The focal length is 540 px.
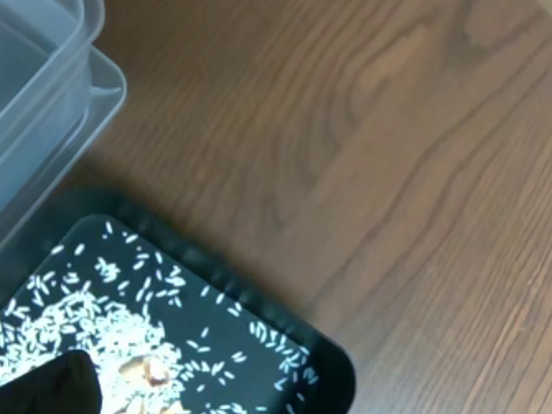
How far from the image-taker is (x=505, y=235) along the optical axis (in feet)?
1.222

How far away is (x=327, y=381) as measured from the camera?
1.046ft

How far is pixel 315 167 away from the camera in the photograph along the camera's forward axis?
0.349 meters

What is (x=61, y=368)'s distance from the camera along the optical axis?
0.094 m

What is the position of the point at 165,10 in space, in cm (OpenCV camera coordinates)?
(-6.7, -12.2, 34.3)

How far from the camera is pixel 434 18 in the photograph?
15.17 inches

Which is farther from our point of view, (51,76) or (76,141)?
(76,141)

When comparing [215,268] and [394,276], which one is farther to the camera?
[394,276]

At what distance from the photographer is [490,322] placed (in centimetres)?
36.0

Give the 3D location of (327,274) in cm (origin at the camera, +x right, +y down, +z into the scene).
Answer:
(3.4, 4.3, 34.0)

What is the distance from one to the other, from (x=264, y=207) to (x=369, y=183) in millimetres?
74

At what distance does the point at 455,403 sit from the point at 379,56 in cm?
24.4

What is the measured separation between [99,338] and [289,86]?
188 millimetres

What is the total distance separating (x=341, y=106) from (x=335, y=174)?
47 millimetres

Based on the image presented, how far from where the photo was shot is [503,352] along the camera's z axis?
1.177ft

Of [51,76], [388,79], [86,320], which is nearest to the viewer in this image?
[51,76]

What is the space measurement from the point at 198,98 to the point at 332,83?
0.089 m

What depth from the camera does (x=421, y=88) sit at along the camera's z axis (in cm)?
37.4

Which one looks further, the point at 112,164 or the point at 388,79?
the point at 388,79

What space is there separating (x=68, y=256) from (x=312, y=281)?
0.457 feet

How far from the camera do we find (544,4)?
0.408 metres

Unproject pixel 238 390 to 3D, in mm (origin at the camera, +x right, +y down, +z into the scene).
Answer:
(-20, 105, 314)

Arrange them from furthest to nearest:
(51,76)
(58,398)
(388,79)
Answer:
1. (388,79)
2. (51,76)
3. (58,398)
